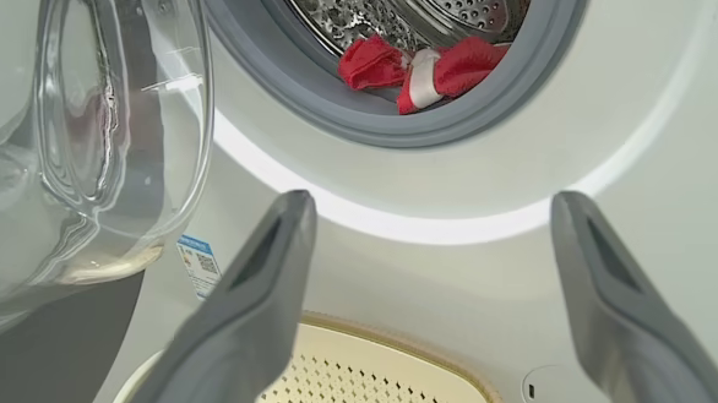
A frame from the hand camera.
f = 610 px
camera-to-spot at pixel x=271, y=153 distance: 51.3 centimetres
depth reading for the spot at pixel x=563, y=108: 34.6 centimetres
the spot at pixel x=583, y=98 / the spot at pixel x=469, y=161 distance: 9.5 centimetres
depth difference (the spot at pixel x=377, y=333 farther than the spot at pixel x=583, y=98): 15.6 centimetres
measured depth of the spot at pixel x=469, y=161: 40.6 centimetres
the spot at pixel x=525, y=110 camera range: 36.1 centimetres
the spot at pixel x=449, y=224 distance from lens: 44.1 centimetres
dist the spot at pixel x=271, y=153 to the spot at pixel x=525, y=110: 23.2 centimetres
